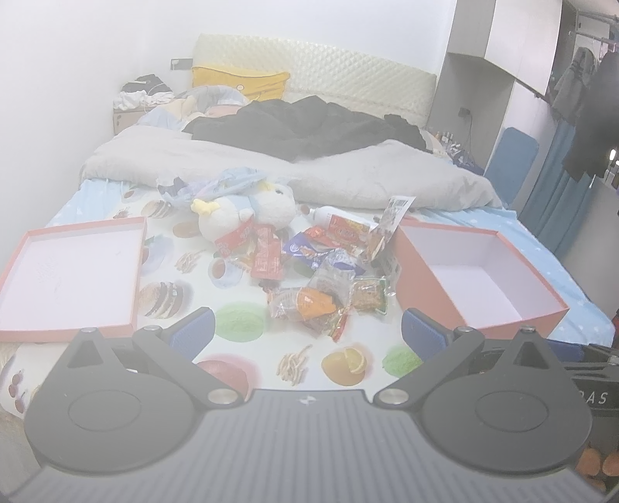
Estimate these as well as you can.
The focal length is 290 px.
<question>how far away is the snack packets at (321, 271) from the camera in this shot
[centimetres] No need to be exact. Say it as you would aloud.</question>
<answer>Fifty-four centimetres</answer>
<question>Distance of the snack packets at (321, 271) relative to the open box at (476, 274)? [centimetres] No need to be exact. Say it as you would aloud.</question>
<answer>Forty-four centimetres</answer>
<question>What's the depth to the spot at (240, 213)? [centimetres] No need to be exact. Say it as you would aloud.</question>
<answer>Fifty-seven centimetres</answer>
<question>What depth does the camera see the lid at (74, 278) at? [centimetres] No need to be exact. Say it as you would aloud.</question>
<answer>Forty-two centimetres</answer>
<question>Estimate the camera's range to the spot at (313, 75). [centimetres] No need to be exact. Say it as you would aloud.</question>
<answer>One hundred eighty-two centimetres</answer>
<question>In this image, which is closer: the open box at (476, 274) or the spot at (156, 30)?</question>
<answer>The open box at (476, 274)</answer>
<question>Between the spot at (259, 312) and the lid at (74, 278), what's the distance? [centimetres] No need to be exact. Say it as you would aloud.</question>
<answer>Thirty-eight centimetres</answer>
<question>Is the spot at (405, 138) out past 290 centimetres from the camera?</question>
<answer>Nope</answer>
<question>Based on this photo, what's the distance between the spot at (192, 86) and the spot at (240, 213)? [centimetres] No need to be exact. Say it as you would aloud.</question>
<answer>One hundred sixty-three centimetres</answer>
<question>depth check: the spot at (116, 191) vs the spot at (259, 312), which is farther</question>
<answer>The spot at (116, 191)</answer>
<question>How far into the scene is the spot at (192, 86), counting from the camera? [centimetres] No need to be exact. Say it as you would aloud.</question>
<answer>One hundred sixty-seven centimetres</answer>
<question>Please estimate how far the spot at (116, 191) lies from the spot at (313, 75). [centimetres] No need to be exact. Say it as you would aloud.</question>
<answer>One hundred sixty-two centimetres</answer>
